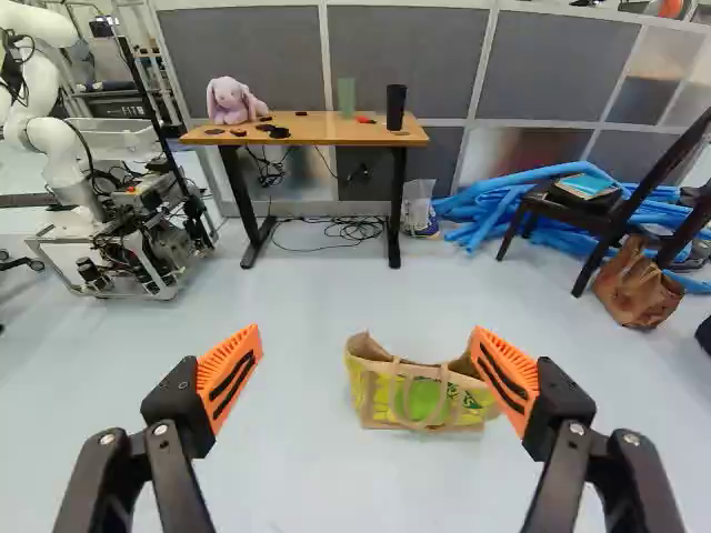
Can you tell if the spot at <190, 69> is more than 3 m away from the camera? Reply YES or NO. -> NO.
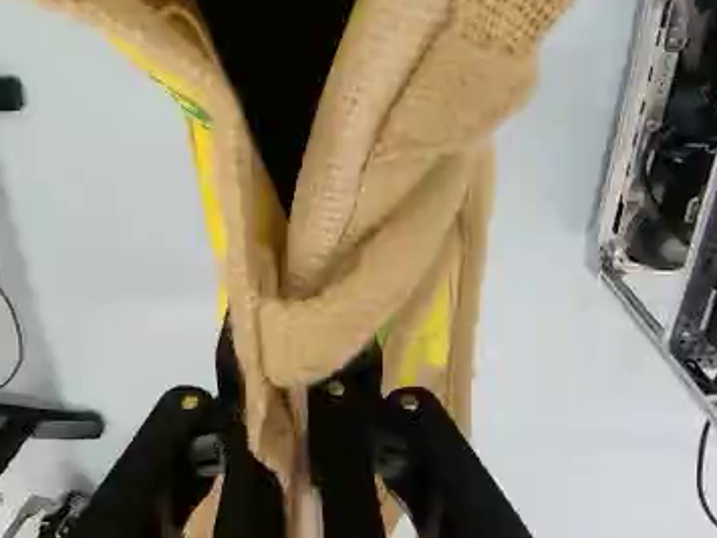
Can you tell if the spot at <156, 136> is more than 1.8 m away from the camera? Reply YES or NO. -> NO.
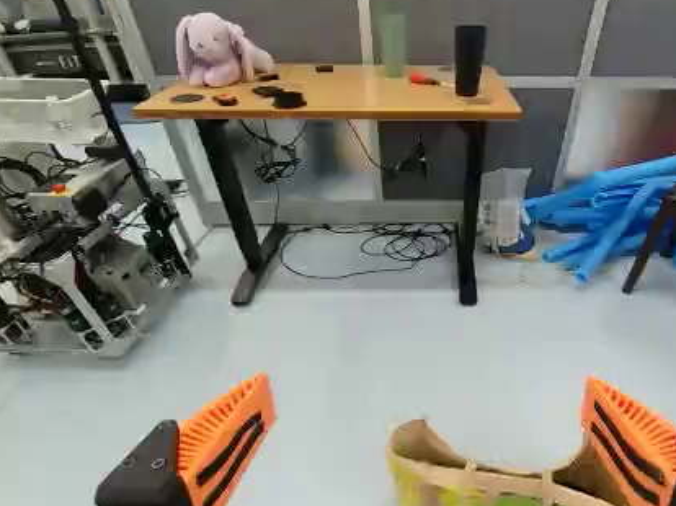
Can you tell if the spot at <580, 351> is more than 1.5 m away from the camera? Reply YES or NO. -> NO.
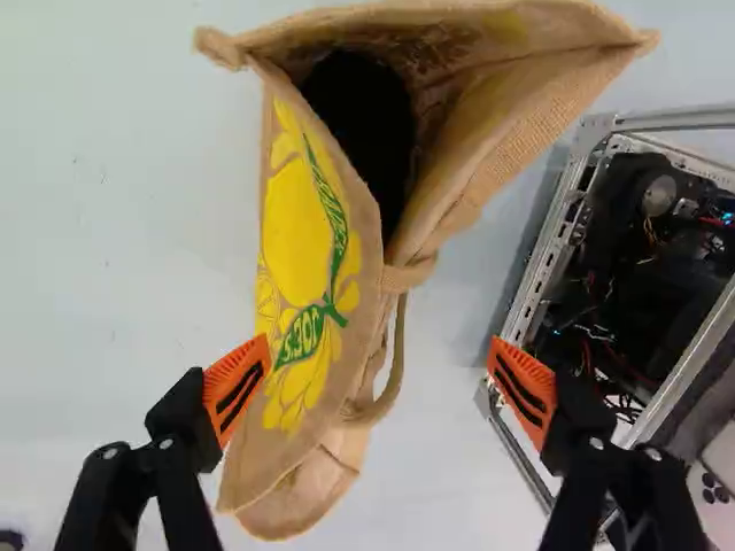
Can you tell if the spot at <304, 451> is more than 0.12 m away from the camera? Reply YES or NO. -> YES.
